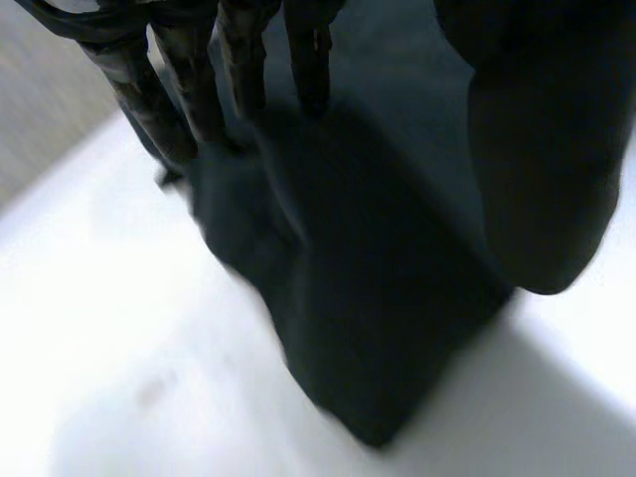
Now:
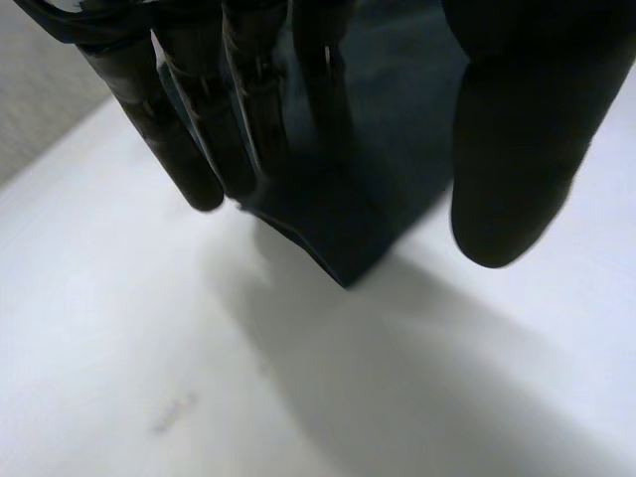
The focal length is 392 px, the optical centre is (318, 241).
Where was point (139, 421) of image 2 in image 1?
[132, 392]
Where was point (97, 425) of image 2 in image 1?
[101, 392]
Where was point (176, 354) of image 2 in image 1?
[168, 338]
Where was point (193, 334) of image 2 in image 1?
[184, 322]
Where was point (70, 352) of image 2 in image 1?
[87, 326]
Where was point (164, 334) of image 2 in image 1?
[161, 319]
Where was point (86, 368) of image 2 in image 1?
[98, 342]
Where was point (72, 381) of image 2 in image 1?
[86, 351]
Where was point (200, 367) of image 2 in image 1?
[185, 351]
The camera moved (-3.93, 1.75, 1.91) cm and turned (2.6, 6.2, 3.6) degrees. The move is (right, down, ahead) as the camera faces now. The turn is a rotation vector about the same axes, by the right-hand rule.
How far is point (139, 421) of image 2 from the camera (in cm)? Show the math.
Same point in image 1: (132, 392)
Lens distortion: small
With the camera's turn undone = (132, 392) rotated by (-2.6, -6.2, -3.6) degrees = (84, 436)
Disparity in x = 84 − 139 = -55 px
Pixels from centre = 84 − 318 = -234 px
Depth = (focal length × move right − pixels from centre × move ahead) / disparity = (392 × (-3.93) − (-234) × 1.91) / (-55) = (-1540.56 − (-446.94)) / (-55) = -1093.62 / (-55) = 19.9 cm
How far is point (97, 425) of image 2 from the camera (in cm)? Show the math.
Same point in image 1: (101, 392)
Lens distortion: small
With the camera's turn undone = (101, 392) rotated by (-2.6, -6.2, -3.6) degrees = (48, 440)
Disparity in x = 48 − 97 = -49 px
Pixels from centre = 48 − 318 = -270 px
Depth = (focal length × move right − pixels from centre × move ahead) / disparity = (392 × (-3.93) − (-270) × 1.91) / (-49) = (-1540.56 − (-515.7)) / (-49) = -1024.86 / (-49) = 20.9 cm
